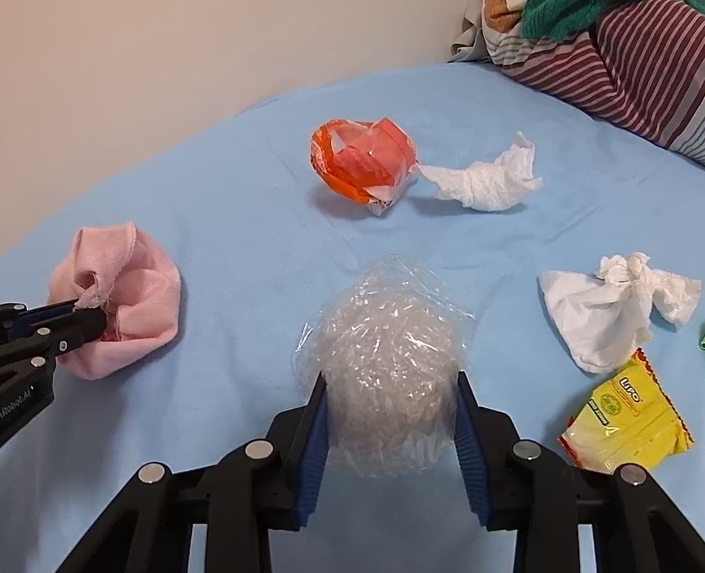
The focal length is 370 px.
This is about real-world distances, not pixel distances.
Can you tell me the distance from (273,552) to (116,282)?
0.168m

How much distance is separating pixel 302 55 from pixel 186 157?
24.5 centimetres

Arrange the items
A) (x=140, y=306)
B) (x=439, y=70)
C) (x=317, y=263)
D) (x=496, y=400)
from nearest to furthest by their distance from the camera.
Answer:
(x=496, y=400) < (x=140, y=306) < (x=317, y=263) < (x=439, y=70)

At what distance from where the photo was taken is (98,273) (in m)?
0.166

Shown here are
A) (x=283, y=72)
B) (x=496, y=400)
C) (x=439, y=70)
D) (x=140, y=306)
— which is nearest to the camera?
(x=496, y=400)

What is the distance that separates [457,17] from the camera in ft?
1.797

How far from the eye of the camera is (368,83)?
50.8 centimetres

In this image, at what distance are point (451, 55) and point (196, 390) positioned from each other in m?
0.720

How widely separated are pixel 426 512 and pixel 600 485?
9.5 centimetres

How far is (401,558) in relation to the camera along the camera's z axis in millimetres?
122

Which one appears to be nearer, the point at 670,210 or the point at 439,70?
the point at 670,210

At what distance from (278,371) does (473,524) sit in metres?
0.125

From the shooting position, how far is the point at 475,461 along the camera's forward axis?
78 mm

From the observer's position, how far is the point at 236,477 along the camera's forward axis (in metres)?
0.067

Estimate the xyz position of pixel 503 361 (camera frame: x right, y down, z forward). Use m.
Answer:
(0.079, 0.040, 0.179)

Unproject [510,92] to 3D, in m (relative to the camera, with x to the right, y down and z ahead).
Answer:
(0.231, -0.296, 0.459)

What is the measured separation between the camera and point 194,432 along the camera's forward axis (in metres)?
0.171

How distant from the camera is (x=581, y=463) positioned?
0.383 ft

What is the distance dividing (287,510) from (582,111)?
591 mm

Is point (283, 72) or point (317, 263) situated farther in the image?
point (283, 72)

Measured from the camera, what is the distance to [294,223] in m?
0.277

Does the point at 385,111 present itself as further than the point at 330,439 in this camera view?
Yes

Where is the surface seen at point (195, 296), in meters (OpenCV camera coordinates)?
(-0.109, 0.007, 0.237)
